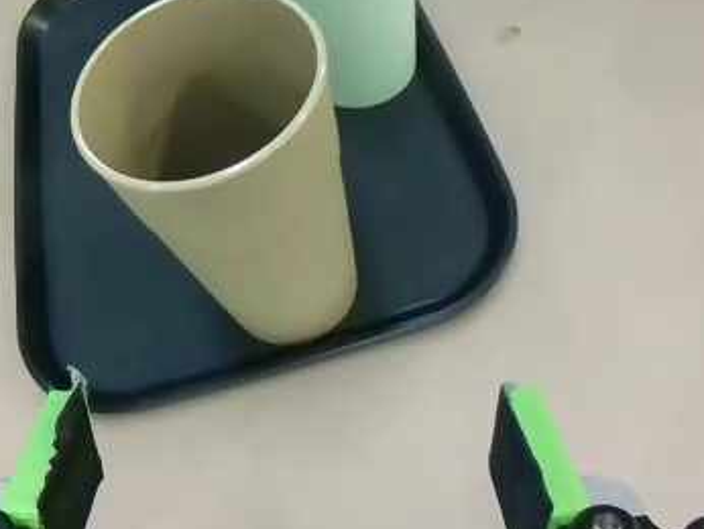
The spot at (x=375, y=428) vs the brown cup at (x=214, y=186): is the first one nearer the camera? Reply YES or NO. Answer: NO.
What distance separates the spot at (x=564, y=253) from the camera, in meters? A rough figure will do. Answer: 0.35
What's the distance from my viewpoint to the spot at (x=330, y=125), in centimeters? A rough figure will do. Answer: 24
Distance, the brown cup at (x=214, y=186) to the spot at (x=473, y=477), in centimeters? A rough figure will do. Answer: 18
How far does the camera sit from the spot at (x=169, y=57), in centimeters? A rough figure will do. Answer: 26
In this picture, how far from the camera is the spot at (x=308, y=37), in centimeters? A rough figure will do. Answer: 23
